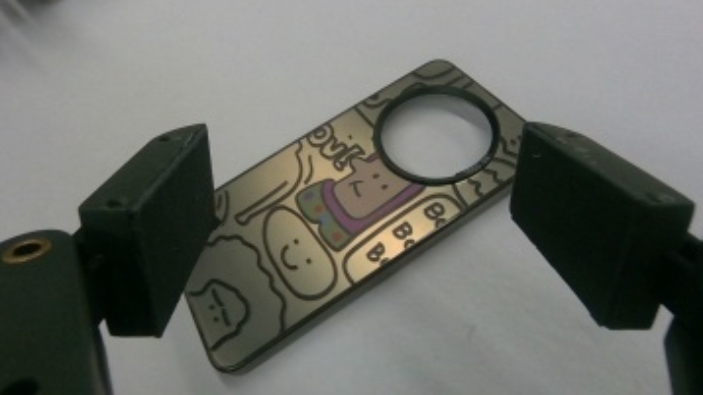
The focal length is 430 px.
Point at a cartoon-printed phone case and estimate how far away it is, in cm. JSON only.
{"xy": [326, 213], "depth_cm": 18.1}
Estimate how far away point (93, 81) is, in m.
0.29
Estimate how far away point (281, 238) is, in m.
0.18
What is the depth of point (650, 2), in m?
0.23
